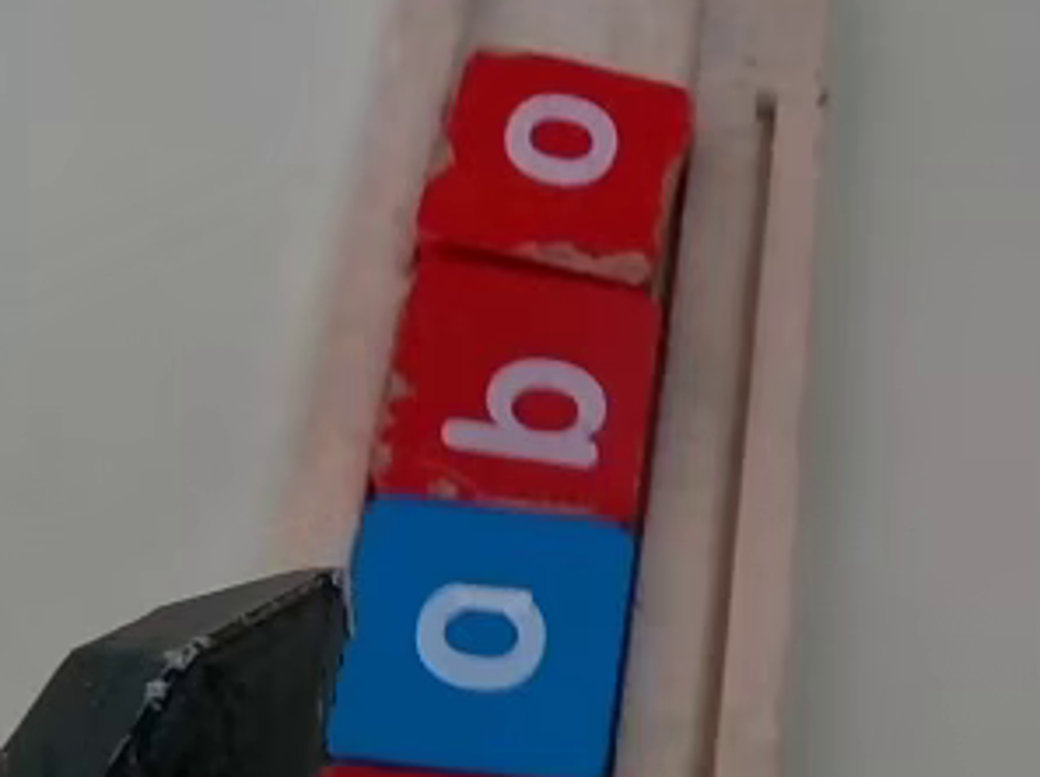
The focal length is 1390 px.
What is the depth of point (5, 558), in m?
0.16
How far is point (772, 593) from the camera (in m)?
0.17
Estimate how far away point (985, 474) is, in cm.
17.8
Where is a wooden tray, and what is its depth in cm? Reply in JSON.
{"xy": [712, 5], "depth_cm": 19.8}
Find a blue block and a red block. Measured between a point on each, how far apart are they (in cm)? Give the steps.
Blue block: pixel (484, 610), depth ≈ 15.6 cm
Red block: pixel (565, 166), depth ≈ 17.7 cm
Difference across the image ≈ 5.6 cm
Depth difference = 17.7 - 15.6 = 2.1 cm
Distance = sqrt(difference across the image^2 + depth difference^2) = sqrt(5.6^2 + 2.1^2) = 6.0 cm
